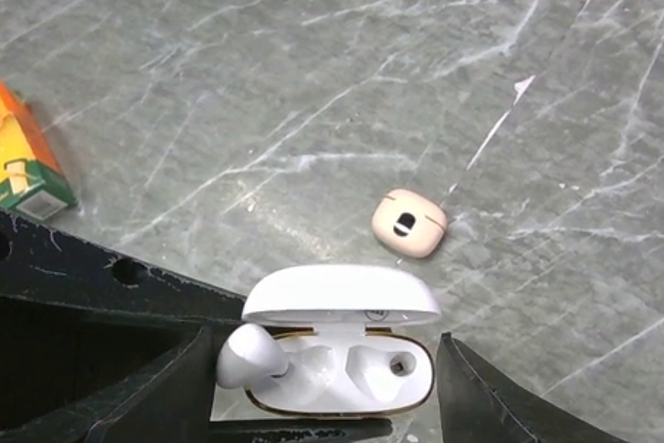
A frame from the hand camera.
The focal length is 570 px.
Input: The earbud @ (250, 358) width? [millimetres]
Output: around 18 millimetres
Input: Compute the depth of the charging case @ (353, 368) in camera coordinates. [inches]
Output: around 6.2 inches
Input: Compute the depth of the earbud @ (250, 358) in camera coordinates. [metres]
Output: around 0.146 metres
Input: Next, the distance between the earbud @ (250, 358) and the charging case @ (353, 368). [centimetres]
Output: around 2.9 centimetres
